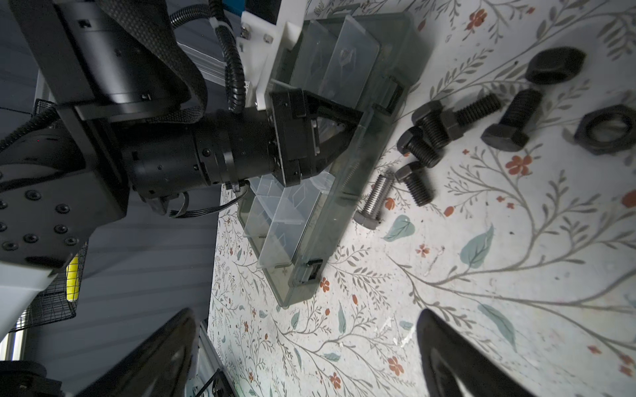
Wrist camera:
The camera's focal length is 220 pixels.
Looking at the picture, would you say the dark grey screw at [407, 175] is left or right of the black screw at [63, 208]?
right
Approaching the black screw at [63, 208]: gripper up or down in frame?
up
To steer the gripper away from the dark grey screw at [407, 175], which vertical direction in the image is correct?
down
